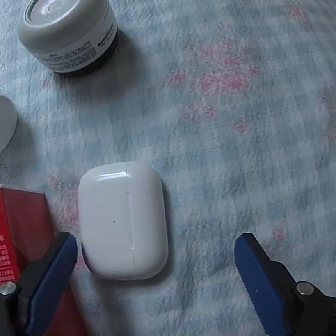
The white earbud case at column 124, row 221 — depth? Roughly is fine.
Answer: 0.12 m.
Ignore everything else; how wide is the white earbud case at column 124, row 221? Roughly is fine.
Answer: 0.04 m.
